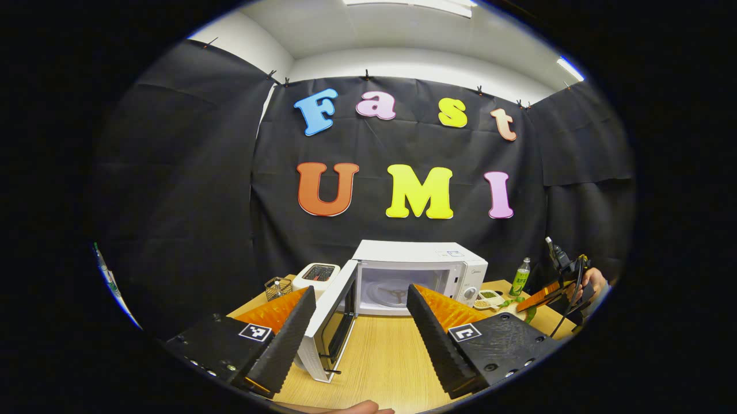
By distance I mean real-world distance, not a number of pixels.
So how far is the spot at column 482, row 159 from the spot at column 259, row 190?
approx. 119.6 centimeters
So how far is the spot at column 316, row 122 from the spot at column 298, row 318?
approx. 102.3 centimeters
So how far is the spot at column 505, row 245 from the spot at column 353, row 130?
approx. 110.3 centimeters
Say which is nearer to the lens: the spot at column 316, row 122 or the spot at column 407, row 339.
the spot at column 407, row 339
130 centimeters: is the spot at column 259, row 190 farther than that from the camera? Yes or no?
no
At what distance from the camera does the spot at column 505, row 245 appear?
approx. 79.7 centimeters
